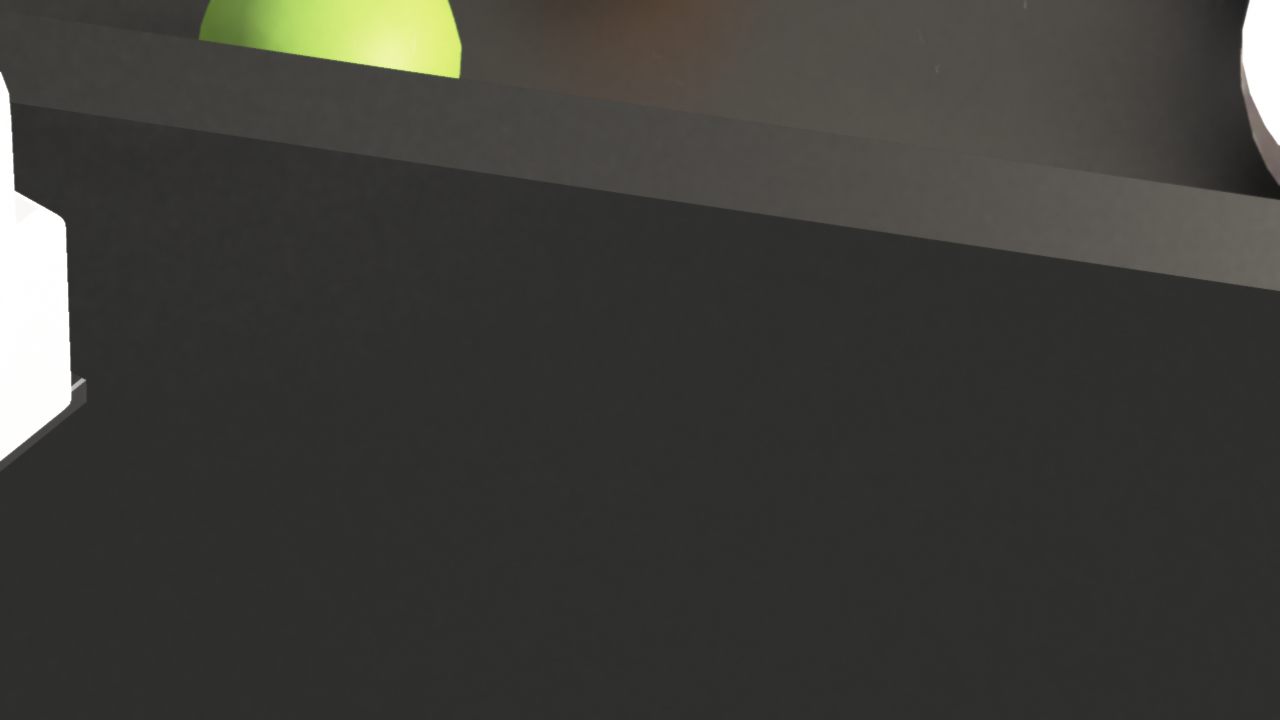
depth margin the spot at (279, 35) over the spot at (45, 237) (inches) = 12.0
estimated 3D distance, the spot at (69, 386) to the spot at (279, 35) (inches) = 11.5
closest to lens, the spot at (506, 633) or the spot at (8, 369) = spot at (8, 369)
